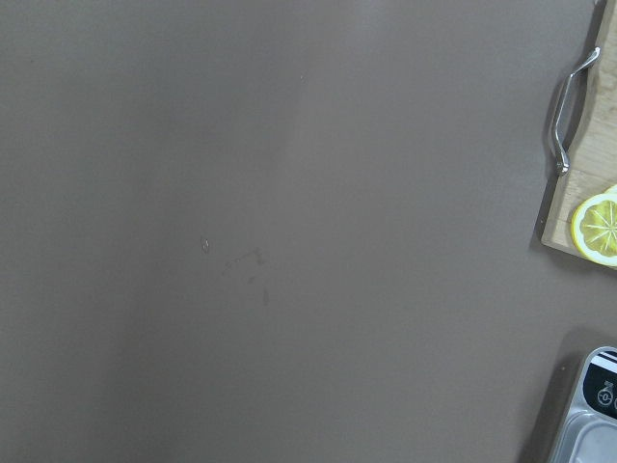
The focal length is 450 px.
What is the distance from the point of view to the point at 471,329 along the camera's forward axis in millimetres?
368

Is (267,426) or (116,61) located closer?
(267,426)

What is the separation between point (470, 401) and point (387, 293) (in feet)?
0.359

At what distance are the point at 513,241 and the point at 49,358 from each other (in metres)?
0.389

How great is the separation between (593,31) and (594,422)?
328mm

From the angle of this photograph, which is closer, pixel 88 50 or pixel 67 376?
pixel 67 376

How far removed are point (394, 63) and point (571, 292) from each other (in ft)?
0.801

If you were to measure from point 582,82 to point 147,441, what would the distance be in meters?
0.470

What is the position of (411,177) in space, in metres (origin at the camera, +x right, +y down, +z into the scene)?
(0.086, -0.047, 0.378)

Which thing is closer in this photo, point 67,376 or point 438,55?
point 67,376

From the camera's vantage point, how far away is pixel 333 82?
0.384 metres

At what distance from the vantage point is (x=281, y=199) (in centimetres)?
37.3

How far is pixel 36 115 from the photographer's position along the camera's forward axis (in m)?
0.373

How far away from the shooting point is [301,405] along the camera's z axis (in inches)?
14.09

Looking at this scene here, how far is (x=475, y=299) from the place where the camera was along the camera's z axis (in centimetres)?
37.0

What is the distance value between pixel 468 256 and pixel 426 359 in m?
0.092

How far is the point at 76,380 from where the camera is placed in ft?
1.162

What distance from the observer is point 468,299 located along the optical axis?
37.0 cm

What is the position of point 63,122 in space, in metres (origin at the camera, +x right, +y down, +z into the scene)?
(-0.205, -0.093, 0.373)

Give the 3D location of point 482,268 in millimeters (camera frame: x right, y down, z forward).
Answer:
(144, 29, 373)

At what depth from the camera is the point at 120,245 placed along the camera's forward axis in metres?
0.365
